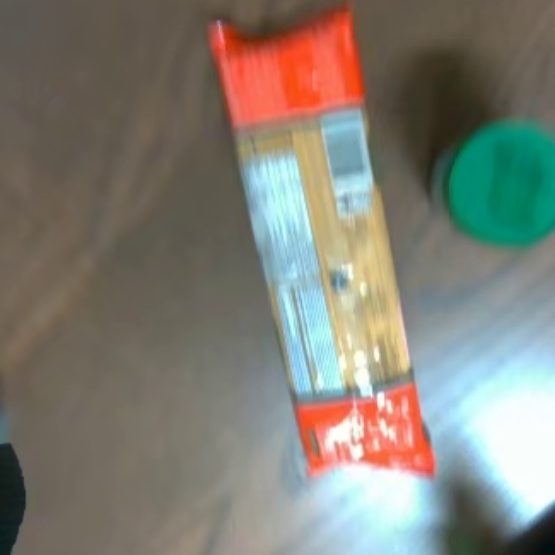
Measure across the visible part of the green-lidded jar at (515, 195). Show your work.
Actual span: about 6.5 cm
Edges: (473, 135), (544, 235)
Span in pixels = sqrt((544 - 473)^2 + (235 - 135)^2) = 123 px
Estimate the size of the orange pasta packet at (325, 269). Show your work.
Actual span: about 28.0 cm
Edges: (282, 35), (361, 463)
Span in pixels = sqrt((361 - 282)^2 + (463 - 35)^2) = 435 px
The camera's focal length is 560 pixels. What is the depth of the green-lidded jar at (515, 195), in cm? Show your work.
Distance = focal length * actual span / span in pixels = 560 * 6.5 / 123 = 29.6 cm
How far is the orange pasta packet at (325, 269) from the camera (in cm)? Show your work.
Distance = focal length * actual span / span in pixels = 560 * 28.0 / 435 = 36.0 cm
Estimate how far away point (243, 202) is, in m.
0.379
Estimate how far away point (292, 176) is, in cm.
34.3
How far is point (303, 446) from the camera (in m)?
0.388
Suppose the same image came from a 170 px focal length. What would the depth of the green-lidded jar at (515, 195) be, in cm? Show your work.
Distance = focal length * actual span / span in pixels = 170 * 6.5 / 123 = 9.0 cm
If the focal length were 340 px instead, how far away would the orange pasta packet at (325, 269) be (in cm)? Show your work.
Distance = focal length * actual span / span in pixels = 340 * 28.0 / 435 = 21.9 cm
